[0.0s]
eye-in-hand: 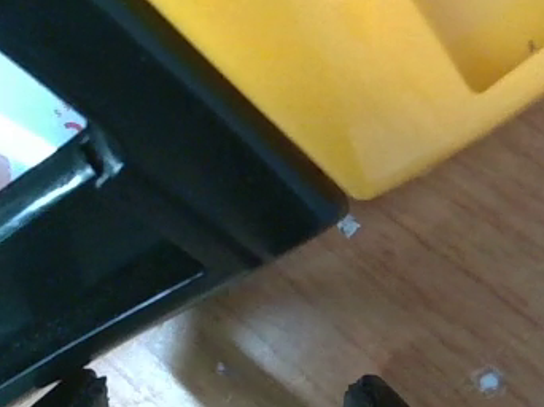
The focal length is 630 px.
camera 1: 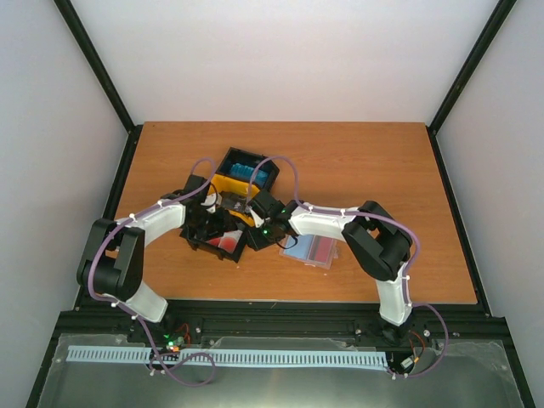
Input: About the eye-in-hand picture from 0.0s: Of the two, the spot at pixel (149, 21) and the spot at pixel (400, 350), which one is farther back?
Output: spot at pixel (400, 350)
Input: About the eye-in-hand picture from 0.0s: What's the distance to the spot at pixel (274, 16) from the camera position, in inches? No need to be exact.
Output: 2
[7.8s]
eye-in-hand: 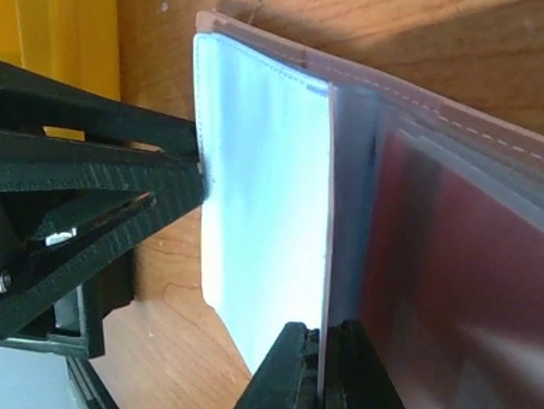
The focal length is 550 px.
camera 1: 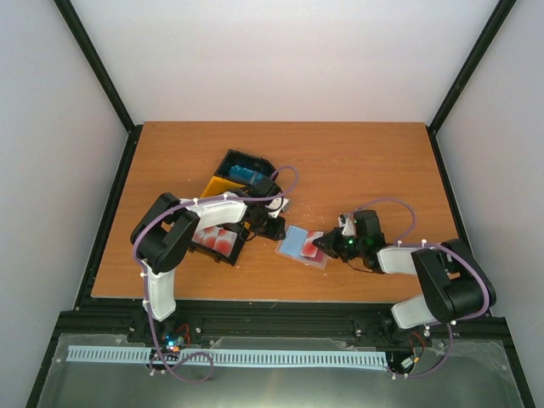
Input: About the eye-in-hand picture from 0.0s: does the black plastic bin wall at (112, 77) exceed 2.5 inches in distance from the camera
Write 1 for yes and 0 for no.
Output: 0
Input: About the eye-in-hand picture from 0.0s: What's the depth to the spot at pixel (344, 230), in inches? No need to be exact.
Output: 4
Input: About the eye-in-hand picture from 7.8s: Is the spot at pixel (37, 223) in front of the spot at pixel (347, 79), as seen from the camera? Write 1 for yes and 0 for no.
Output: 0
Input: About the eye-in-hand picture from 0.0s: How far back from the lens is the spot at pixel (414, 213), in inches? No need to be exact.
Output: 4
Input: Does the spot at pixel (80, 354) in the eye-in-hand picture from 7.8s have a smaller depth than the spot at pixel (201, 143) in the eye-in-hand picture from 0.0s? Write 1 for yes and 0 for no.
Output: 0
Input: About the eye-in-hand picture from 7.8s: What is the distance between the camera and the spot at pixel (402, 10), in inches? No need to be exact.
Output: 4
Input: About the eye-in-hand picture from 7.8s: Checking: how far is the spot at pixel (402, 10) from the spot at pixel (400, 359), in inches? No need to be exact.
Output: 3
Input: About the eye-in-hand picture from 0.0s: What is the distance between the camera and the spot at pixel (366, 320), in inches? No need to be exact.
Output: 4
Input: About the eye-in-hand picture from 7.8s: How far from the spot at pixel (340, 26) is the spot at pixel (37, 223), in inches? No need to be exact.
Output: 5
